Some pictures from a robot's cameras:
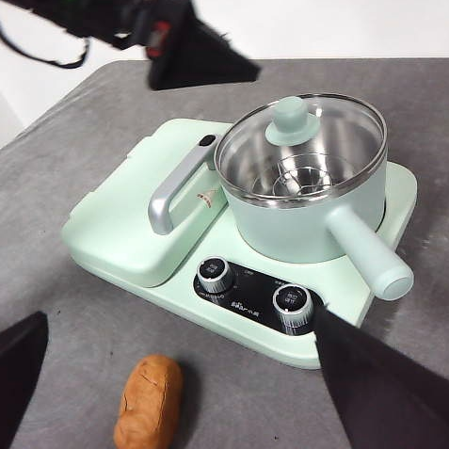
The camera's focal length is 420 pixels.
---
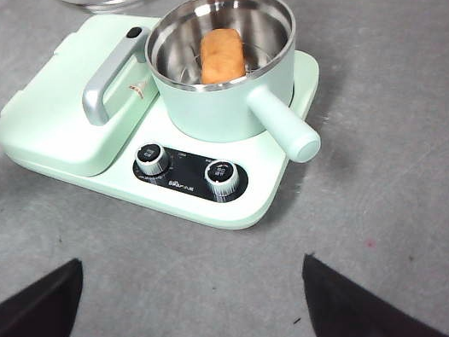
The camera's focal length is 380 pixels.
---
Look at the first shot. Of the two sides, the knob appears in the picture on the right.
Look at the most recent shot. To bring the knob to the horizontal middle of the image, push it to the right.
